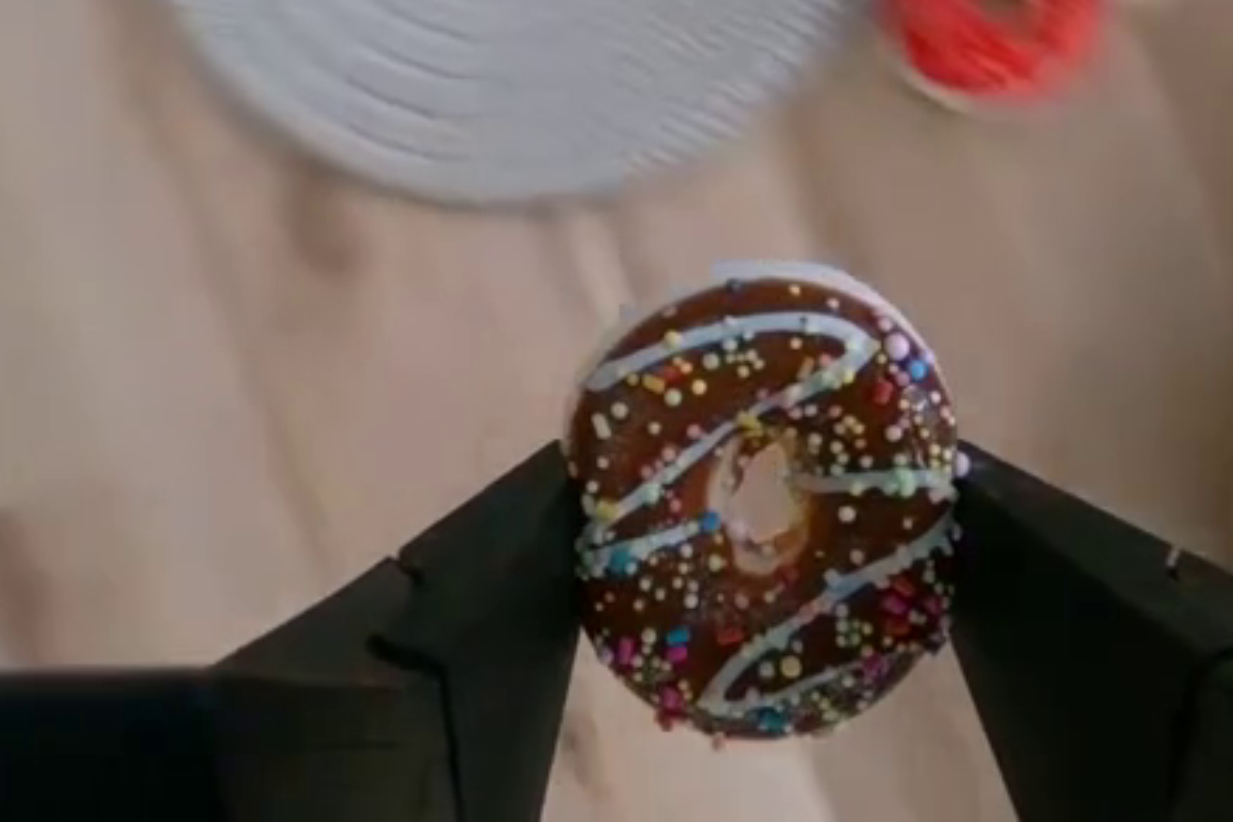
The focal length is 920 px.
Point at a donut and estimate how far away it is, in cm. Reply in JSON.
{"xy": [761, 387], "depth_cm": 9.4}
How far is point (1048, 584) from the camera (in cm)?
7.6
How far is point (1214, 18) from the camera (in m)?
0.210
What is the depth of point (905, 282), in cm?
21.3
